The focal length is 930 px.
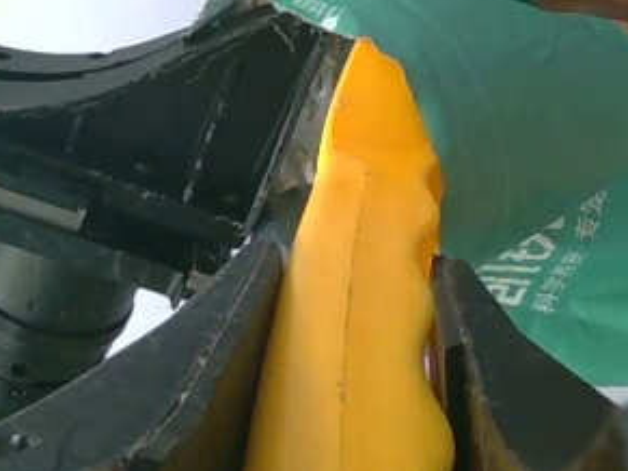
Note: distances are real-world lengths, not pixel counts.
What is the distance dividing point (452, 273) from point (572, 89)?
0.104m

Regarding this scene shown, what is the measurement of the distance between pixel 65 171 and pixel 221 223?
4.9cm

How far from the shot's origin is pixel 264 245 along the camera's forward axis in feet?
0.462

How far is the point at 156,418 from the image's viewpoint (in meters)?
0.083

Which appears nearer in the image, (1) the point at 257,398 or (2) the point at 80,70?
(1) the point at 257,398

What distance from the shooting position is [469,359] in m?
0.096

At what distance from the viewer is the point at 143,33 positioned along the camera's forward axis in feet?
2.631

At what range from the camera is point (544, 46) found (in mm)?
207

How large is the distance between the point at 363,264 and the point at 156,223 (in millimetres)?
179

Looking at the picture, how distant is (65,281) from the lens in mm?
311

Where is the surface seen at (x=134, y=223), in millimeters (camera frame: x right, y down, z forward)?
(-54, -4, 292)

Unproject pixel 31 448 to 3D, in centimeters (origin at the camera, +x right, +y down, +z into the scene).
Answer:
(-2.1, 1.6, 7.4)

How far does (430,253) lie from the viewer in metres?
0.133

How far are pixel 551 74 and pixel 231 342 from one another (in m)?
0.132

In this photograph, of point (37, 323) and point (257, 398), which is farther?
point (37, 323)

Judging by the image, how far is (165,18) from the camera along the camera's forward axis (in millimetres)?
798

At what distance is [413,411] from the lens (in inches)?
3.97

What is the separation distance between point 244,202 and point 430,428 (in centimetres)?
20.2

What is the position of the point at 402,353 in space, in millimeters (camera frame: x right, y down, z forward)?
(11, 13, 108)

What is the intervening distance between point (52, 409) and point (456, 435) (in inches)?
1.67
